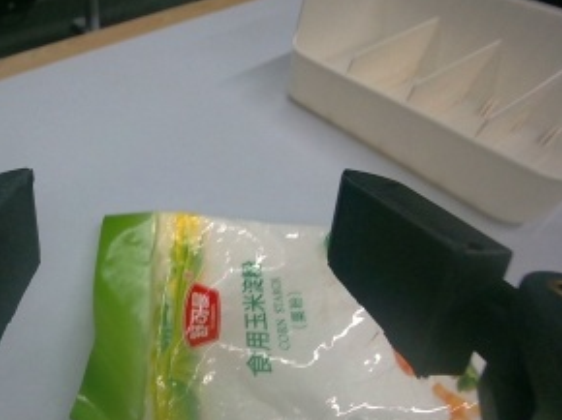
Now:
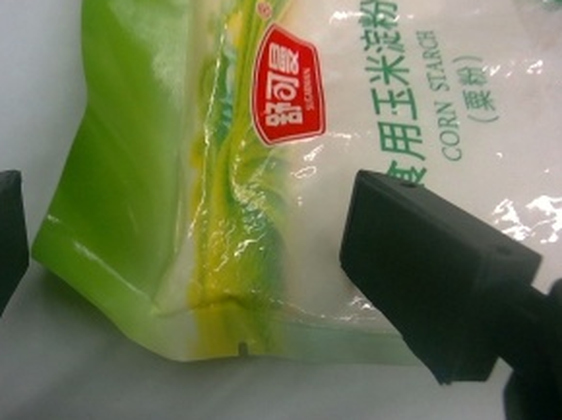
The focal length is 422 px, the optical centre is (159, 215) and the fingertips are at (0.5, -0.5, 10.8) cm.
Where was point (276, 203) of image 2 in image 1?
[195, 381]
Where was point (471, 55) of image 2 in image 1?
[296, 291]
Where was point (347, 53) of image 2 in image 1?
[234, 294]
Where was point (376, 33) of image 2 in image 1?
[250, 281]
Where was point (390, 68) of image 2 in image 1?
[255, 301]
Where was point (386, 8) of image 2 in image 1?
[256, 266]
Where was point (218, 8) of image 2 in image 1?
[162, 278]
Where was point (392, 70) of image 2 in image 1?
[256, 303]
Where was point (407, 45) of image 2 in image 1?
[265, 287]
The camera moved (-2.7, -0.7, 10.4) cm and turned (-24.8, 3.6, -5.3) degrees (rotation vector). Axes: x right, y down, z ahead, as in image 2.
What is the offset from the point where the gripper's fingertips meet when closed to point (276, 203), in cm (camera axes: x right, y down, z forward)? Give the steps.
In image 1: (195, 381)
Lens distortion: small
Corrected for the turn = (195, 381) rotated by (24.8, -3.6, 5.3) degrees = (160, 192)
Parallax in x = 160 - 276 = -116 px
Pixels from centre = 160 - 159 = 1 px
Depth = (focal length * move right - pixels from centre * move ahead) / parallax = (422 * (-2.7) - 1 * 10.4) / (-116) = (-1139.4 - 10.4) / (-116) = -1149.8 / (-116) = 9.9 cm
Right of the camera = (x - centre x) * depth / focal length = (276 - 159) * 9.9 / 422 = 2.7 cm
Down from the camera = (y - centre y) * depth / focal length = (203 - 215) * 9.9 / 422 = -0.3 cm
Offset = (right, down, depth) - fingertips = (2.7, -0.3, 9.9) - (0.5, -0.5, 10.8) = (2.2, 0.2, -0.9) cm
If I closed now, would that point be between the fingertips? maybe
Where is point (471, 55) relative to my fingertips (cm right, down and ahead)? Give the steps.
In image 1: (296, 291)
Lens distortion: small
Corrected for the turn = (296, 291) rotated by (24.8, -3.6, 5.3) degrees = (269, 117)
Parallax in x = 269 - 471 = -202 px
Pixels from centre = 269 - 159 = 110 px
Depth = (focal length * move right - pixels from centre * move ahead) / parallax = (422 * (-2.7) - 110 * 10.4) / (-202) = (-1139.4 - 1144) / (-202) = -2283.4 / (-202) = 11.3 cm
Right of the camera = (x - centre x) * depth / focal length = (471 - 159) * 11.3 / 422 = 8.4 cm
Down from the camera = (y - centre y) * depth / focal length = (55 - 215) * 11.3 / 422 = -4.3 cm
Offset = (right, down, depth) - fingertips = (8.4, -4.3, 11.3) - (0.5, -0.5, 10.8) = (7.9, -3.8, 0.5) cm
If I closed now, would that point be between the fingertips? no
